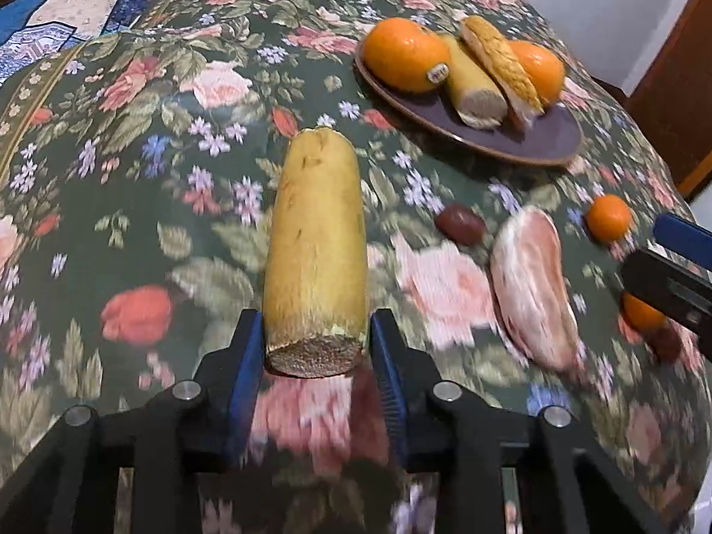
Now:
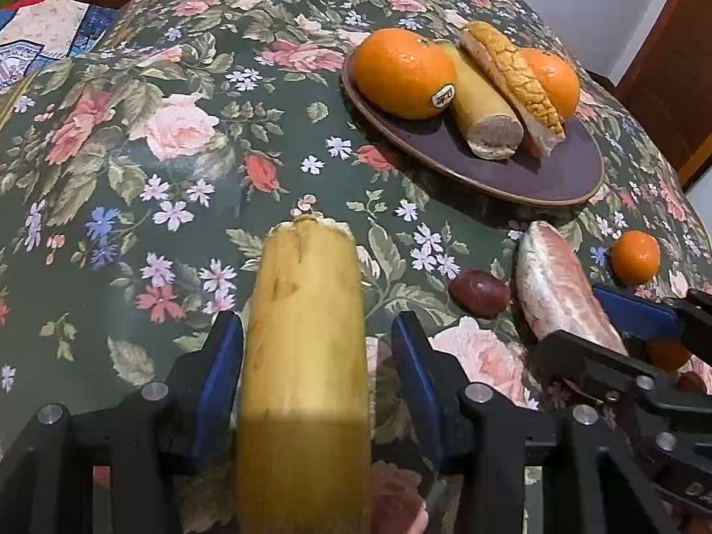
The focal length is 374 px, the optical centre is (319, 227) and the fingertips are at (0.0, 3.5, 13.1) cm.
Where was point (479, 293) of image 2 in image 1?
[460, 222]
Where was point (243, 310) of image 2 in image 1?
[267, 210]
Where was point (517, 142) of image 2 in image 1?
[502, 115]
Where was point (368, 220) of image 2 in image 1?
[369, 162]
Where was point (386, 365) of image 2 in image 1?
[378, 267]
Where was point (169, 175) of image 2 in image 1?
[211, 118]
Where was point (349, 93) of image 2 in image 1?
[360, 70]
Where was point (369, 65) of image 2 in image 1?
[375, 46]
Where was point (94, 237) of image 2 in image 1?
[148, 155]
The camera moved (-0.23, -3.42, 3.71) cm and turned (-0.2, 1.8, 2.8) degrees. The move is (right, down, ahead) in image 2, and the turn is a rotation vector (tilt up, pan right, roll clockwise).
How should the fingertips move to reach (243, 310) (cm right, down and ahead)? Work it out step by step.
Same point in image 1: (267, 210)
Lens distortion: small
Corrected for the turn = (267, 210) rotated by (0.2, -1.8, -2.8) degrees = (254, 211)
Parallax in y = 211 - 310 = -99 px
Pixels from centre = 211 - 227 = -16 px
Depth = (focal length · move down - pixels from centre · move ahead) / parallax = (374 · (-3.42) - (-16) · 3.71) / (-99) = (-1279.08 - (-59.36)) / (-99) = -1219.72 / (-99) = 12.3 cm
Right of the camera = (x - centre x) · depth / focal length = (243 - 319) · 12.3 / 374 = -2.5 cm
Down from the camera = (y - centre y) · depth / focal length = (310 - 227) · 12.3 / 374 = 2.7 cm
Offset = (right, down, depth) - fingertips = (-2.5, 2.7, 12.3) - (0.0, 3.5, 13.1) = (-2.5, -0.8, -0.8) cm
Would the fingertips close on that exact spot? maybe
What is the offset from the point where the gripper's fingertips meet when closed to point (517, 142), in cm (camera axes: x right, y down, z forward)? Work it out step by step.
Same point in image 1: (502, 115)
Lens distortion: large, but it has little effect on this depth
Corrected for the turn = (502, 115) rotated by (0.2, -1.8, -2.8) degrees = (482, 107)
Parallax in x = 482 - 517 = -35 px
Pixels from centre = 482 - 319 = 163 px
Depth = (focal length · move right - pixels from centre · move ahead) / parallax = (374 · (-0.23) - 163 · 3.71) / (-35) = (-86.02 - 604.73) / (-35) = -690.75 / (-35) = 19.7 cm
Right of the camera ≈ 11.9 cm
Down from the camera ≈ -5.1 cm
Offset = (right, down, depth) - fingertips = (11.9, -5.1, 19.7) - (0.0, 3.5, 13.1) = (11.9, -8.6, 6.6) cm
Would the fingertips close on that exact spot? no
